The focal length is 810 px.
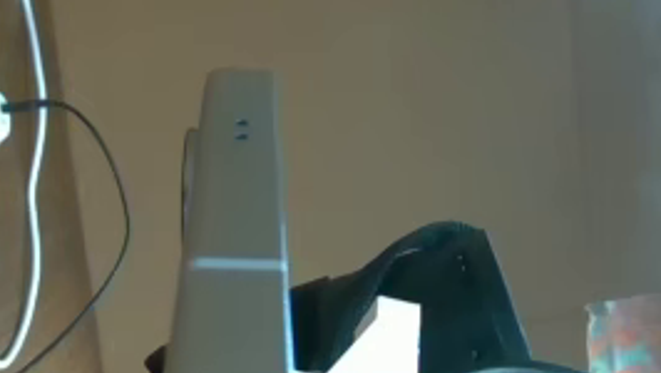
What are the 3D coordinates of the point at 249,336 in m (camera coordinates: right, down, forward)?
(-0.008, 0.015, 0.080)

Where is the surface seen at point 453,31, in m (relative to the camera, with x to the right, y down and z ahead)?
(0.148, -0.191, 1.033)

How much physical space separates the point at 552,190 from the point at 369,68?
0.28 metres

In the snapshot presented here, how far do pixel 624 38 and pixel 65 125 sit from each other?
2.311 feet

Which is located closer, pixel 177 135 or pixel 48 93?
pixel 48 93

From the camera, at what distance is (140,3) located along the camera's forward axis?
0.99 meters

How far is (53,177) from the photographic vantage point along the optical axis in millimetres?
910

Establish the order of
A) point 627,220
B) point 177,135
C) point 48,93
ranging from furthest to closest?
point 627,220
point 177,135
point 48,93

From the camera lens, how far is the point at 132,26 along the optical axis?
996 mm

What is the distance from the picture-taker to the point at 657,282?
1.10 m

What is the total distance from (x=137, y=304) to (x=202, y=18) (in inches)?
14.97

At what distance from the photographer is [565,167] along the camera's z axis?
1069 mm

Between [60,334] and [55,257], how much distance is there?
0.288ft

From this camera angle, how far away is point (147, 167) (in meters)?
1.02

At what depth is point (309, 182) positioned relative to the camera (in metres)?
1.04

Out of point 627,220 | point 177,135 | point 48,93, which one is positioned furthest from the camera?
point 627,220

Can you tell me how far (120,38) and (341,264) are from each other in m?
0.40

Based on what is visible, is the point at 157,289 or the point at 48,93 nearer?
the point at 48,93

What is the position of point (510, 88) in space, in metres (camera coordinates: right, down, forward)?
(0.221, -0.122, 1.049)

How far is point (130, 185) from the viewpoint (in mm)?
1023

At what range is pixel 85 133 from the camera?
39.73 inches

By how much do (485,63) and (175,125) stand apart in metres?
0.40
